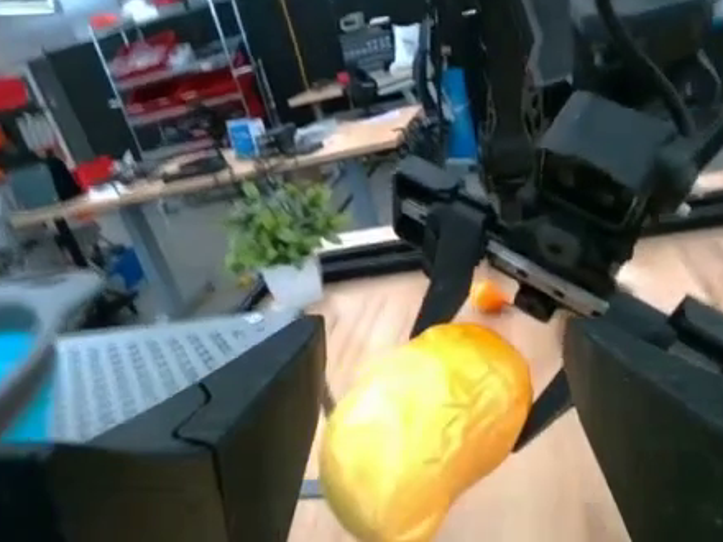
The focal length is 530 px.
### Along the approach axis only, how far from the fingertips to the yellow fruit located at 426,419?
Approximately 0.052 m.

### Is my end effector aligned on the yellow fruit located at 426,419 inside 0.02 m?
Nope.

